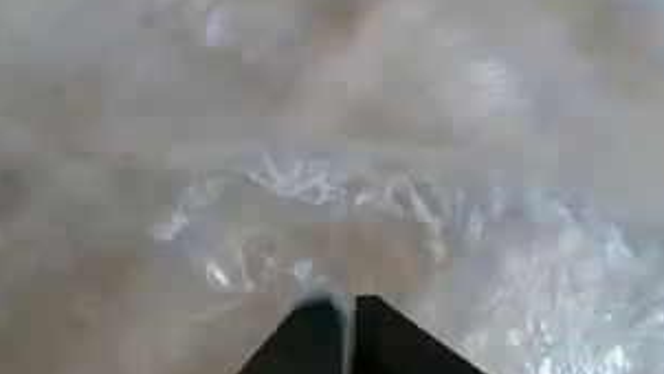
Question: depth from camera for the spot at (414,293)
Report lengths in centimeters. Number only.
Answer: 18.4

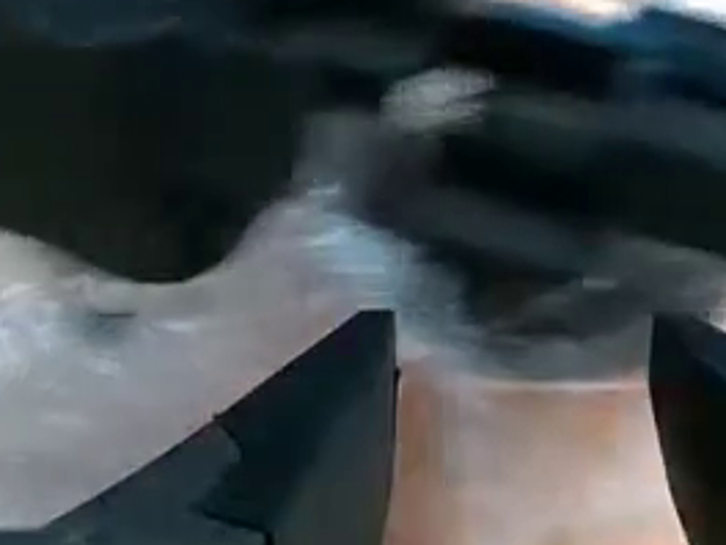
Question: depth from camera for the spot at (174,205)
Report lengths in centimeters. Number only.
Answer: 9.0

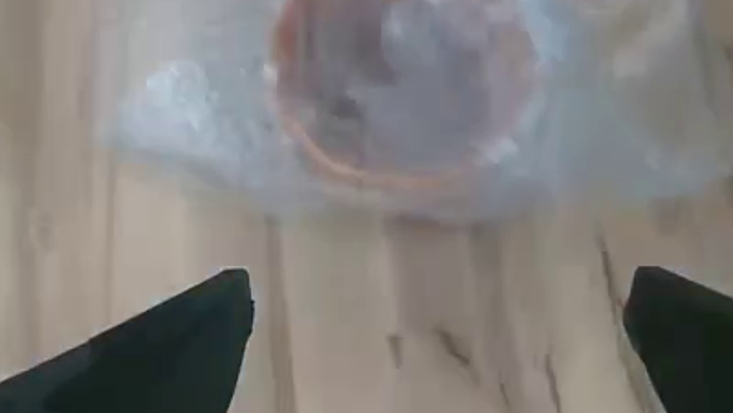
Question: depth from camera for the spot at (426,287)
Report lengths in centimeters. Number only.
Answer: 27.3

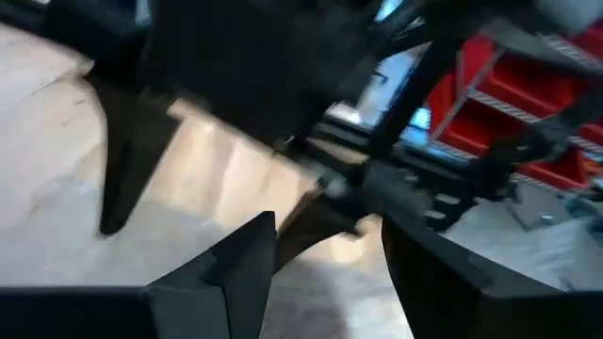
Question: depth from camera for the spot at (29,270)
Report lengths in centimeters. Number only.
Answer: 20.7

